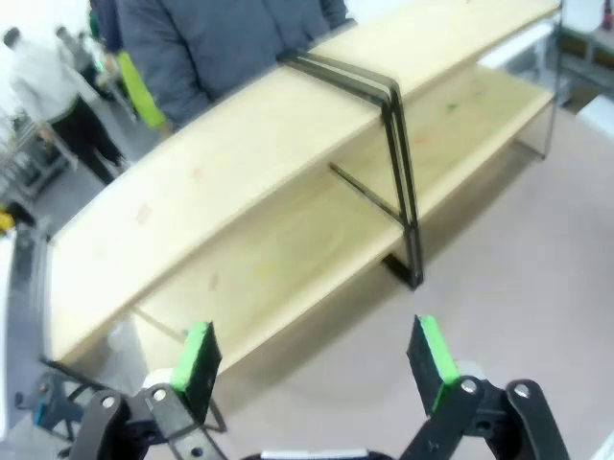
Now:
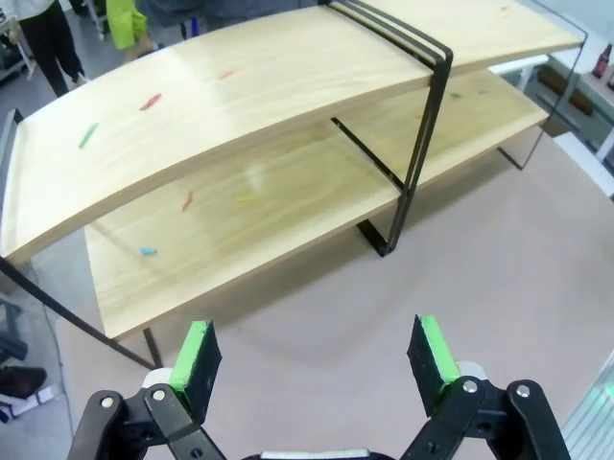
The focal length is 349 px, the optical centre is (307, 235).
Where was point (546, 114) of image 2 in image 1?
[550, 95]
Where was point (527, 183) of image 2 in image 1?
[552, 173]
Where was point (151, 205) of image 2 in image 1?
[183, 287]
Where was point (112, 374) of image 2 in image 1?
hidden
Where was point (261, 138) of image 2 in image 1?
[228, 229]
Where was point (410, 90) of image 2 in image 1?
[364, 138]
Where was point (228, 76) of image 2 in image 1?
[200, 173]
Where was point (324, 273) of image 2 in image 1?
[360, 316]
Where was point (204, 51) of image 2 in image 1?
[182, 150]
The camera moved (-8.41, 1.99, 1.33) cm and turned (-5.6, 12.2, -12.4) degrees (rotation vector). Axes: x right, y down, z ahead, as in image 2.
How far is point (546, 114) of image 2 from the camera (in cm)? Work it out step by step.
Same point in image 1: (550, 95)
Lens distortion: too large to triangulate
Depth by eye ~ 54.1 cm
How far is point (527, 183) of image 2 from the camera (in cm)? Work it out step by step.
Same point in image 1: (552, 173)
Lens distortion: too large to triangulate
Depth by eye ~ 65.6 cm
